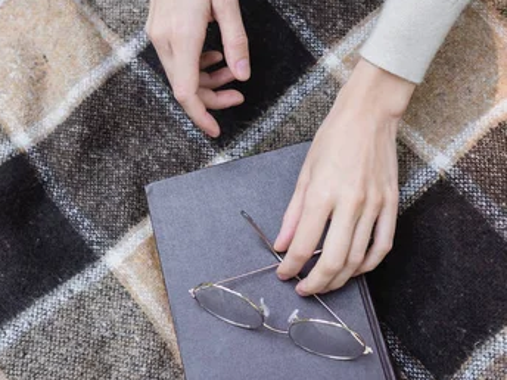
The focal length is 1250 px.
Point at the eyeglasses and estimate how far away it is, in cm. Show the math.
Location: (298, 324)
Opposite edges: (205, 282), (370, 354)
Apparent size = sqrt((370 - 205)**2 + (354 - 282)**2) = 180 px
Actual size ~ 12.8 cm
Distance = focal length * actual size / apparent size = 1250 * 12.8 / 180 = 88.9 cm
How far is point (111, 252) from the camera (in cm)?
95.7
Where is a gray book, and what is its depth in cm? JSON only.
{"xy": [263, 363], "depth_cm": 88.5}
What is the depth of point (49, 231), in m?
0.966
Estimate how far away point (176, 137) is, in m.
0.984
